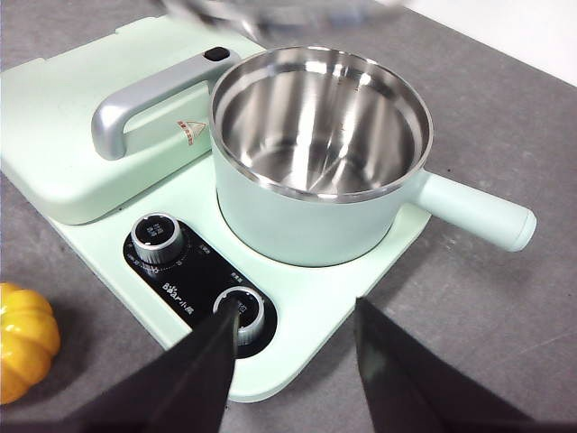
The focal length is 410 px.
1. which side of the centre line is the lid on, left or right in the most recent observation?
left
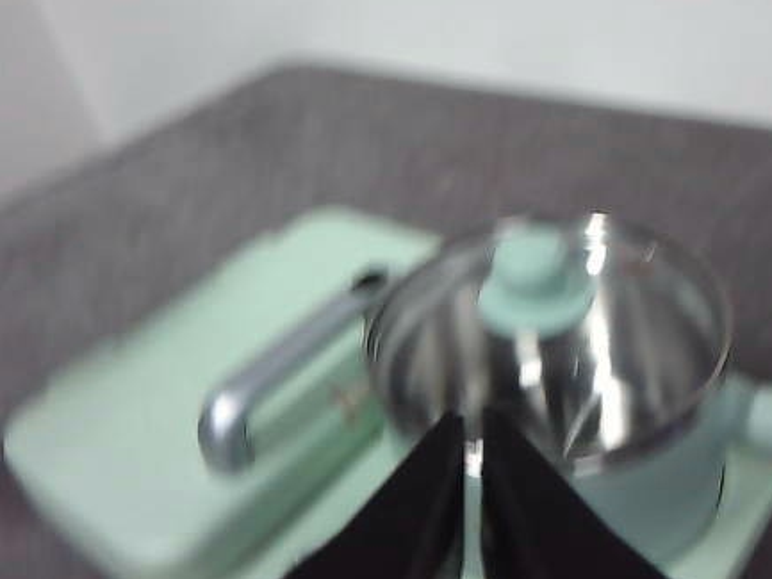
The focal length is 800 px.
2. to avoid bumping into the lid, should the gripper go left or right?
left
